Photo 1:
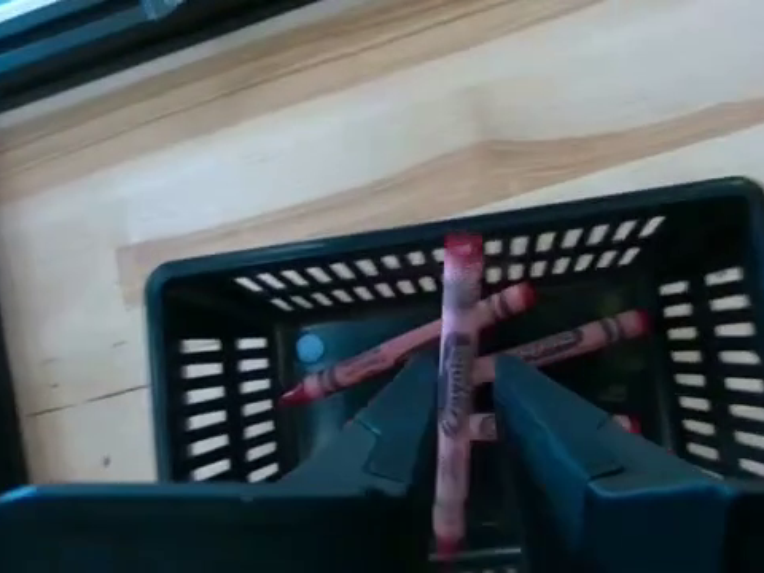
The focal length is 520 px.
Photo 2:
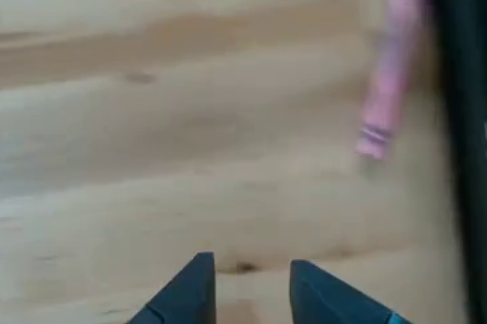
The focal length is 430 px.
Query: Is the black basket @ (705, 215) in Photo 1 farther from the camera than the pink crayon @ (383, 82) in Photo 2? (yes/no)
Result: No.
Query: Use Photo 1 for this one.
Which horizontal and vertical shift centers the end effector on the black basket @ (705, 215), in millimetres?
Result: Right 59 millimetres, up 30 millimetres.
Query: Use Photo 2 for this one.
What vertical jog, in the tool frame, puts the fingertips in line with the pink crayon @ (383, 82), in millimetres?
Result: Up 40 millimetres.
